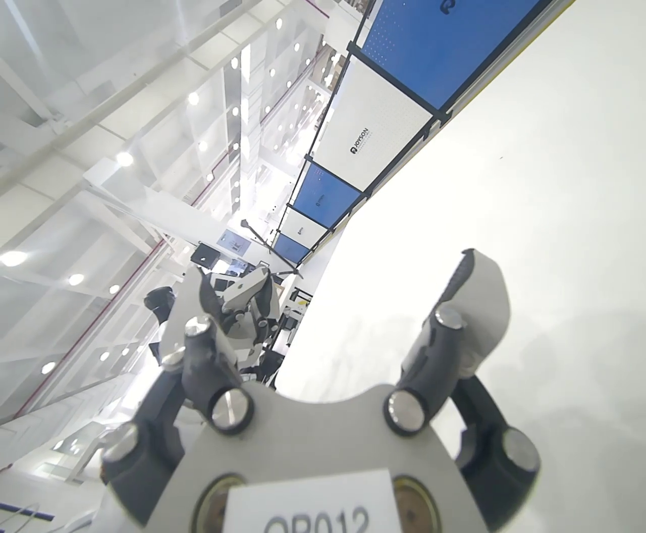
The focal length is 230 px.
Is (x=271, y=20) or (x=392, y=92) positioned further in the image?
(x=271, y=20)

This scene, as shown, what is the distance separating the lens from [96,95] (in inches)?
115.22

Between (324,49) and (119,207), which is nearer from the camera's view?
(119,207)

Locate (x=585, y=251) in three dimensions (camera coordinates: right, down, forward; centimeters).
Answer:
(15.3, 0.1, 13.8)

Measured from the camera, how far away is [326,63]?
17.092 feet

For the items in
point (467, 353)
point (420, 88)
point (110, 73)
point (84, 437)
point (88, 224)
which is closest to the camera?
point (467, 353)

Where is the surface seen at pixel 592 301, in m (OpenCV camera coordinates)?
(0.139, 0.028, 0.122)

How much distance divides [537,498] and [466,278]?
0.113 meters

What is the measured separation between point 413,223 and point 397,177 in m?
0.223

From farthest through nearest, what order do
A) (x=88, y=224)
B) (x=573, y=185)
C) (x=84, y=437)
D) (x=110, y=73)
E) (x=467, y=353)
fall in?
(x=84, y=437) > (x=88, y=224) > (x=110, y=73) > (x=573, y=185) > (x=467, y=353)

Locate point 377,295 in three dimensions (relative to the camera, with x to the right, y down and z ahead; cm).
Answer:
(6.3, 7.0, 35.2)

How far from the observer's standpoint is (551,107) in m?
0.224

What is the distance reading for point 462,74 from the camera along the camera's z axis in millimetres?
1791

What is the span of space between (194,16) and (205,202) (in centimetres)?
306.4

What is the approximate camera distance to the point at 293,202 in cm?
336.1

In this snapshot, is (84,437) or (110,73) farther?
(84,437)

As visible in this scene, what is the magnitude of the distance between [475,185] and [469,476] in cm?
28.5

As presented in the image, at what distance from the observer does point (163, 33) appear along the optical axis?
10.533 ft

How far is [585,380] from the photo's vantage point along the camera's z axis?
10.8 centimetres

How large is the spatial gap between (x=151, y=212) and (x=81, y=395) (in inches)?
169.56

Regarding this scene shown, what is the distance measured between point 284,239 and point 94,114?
3.020 meters

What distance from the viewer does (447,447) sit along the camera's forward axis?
0.481 feet

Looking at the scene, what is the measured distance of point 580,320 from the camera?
0.402 feet
